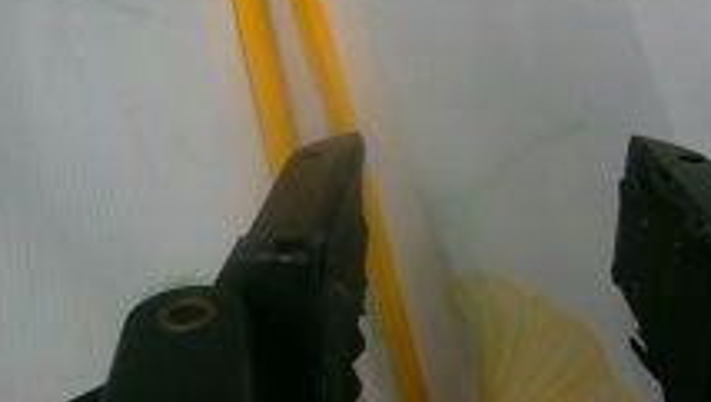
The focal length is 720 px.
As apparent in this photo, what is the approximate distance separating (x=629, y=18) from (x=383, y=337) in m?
0.090

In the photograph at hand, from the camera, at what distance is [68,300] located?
0.483 ft

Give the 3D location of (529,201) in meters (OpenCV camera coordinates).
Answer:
(0.037, 0.000, 0.152)

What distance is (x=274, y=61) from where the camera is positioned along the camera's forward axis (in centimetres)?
15.6

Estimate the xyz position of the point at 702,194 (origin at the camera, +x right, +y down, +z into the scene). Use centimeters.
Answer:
(4.1, -0.1, 8.2)

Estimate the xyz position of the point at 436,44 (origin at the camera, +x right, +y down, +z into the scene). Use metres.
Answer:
(0.018, -0.035, 0.158)

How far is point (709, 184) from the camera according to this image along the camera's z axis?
8.5cm

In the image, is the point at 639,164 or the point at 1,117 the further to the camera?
the point at 1,117

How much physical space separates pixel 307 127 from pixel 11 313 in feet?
0.222

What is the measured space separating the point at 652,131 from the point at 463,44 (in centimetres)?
4.6

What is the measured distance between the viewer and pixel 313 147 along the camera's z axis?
109 mm

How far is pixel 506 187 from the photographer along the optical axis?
0.152 metres

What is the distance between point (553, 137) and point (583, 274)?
1.18 inches

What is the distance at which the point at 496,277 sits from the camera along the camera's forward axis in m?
0.149

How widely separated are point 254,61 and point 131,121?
2.8 centimetres

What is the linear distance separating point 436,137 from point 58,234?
7.9cm

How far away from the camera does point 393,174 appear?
0.153 meters

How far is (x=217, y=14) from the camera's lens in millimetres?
158

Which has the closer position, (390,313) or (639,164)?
(639,164)

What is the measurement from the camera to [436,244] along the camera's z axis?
0.150 meters
